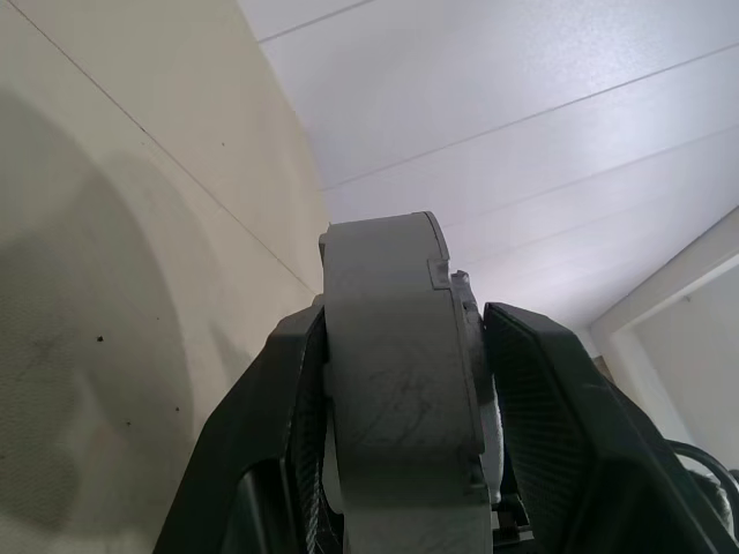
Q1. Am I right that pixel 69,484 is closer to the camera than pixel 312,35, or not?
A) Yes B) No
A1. A

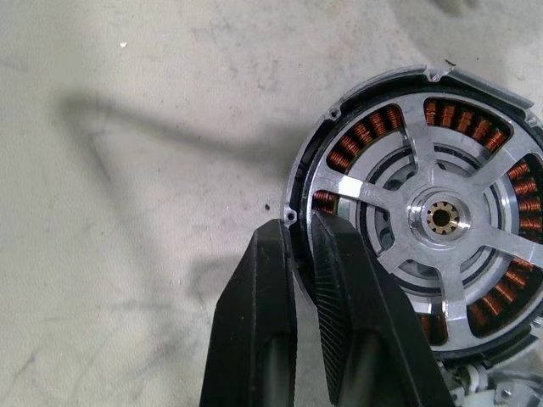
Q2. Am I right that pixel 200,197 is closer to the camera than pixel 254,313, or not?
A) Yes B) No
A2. B

